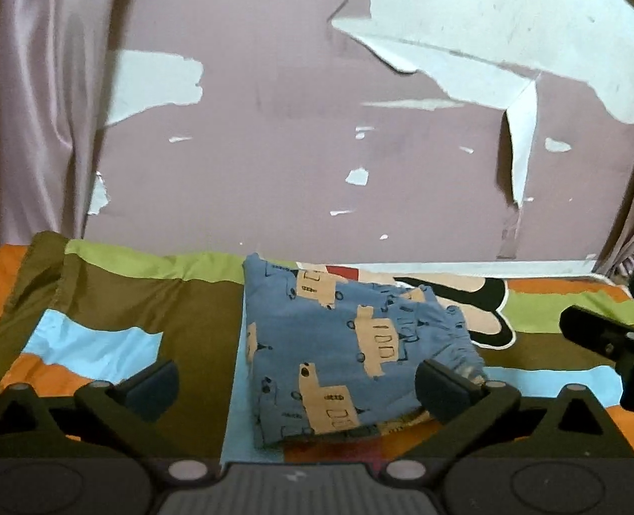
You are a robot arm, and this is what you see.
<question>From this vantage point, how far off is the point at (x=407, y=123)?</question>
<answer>Around 0.433 m</answer>
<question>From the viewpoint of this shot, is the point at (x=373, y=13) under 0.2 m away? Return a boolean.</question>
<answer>False</answer>
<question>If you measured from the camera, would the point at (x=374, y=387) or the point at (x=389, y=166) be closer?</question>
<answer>The point at (x=374, y=387)</answer>
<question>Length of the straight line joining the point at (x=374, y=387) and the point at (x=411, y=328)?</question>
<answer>Around 0.084 m</answer>
